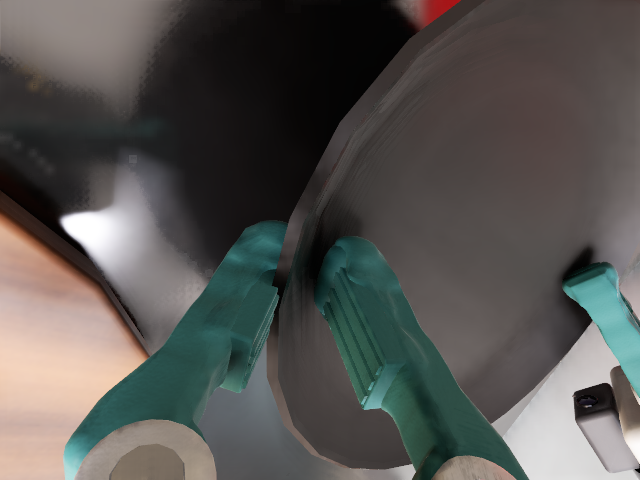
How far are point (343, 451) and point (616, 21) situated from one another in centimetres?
16.4

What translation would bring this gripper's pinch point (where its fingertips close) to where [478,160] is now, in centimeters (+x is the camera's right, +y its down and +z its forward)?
(5.5, -3.2, 2.2)

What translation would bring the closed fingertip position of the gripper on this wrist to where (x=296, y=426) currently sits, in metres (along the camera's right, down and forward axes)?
(-0.004, 0.048, 0.005)

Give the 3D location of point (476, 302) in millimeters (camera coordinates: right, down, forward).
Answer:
(69, 27, 195)

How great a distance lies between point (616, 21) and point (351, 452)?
0.166 meters

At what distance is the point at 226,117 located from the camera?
14.3 cm

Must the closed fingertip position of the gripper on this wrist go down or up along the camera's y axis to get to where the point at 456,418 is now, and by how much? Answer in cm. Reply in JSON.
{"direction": "down", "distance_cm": 2.7}

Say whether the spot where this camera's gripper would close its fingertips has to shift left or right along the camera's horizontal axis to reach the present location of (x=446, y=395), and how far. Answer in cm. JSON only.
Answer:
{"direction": "right", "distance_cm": 2.8}

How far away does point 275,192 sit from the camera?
16.7cm

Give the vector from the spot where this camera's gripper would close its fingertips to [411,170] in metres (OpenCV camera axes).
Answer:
(0.030, -0.026, 0.006)

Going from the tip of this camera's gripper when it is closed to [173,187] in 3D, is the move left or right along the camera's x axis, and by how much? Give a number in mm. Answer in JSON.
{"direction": "left", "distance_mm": 44}

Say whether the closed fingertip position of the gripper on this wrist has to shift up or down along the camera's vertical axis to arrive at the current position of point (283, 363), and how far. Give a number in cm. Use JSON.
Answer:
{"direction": "down", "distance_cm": 2.6}

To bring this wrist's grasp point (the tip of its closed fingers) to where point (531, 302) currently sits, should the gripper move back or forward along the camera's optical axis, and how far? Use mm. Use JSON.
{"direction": "forward", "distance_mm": 109}

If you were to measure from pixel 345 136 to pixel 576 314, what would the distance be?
0.735 ft

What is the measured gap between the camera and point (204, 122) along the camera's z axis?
5.50 inches

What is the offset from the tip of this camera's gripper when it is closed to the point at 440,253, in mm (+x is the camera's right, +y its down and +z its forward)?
(46, -1, 36)

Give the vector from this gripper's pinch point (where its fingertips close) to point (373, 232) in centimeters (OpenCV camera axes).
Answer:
(1.9, -0.8, 0.9)

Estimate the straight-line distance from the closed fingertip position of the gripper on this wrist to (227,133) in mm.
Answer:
54

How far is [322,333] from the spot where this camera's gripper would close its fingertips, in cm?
2.9

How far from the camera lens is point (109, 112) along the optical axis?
0.123 meters
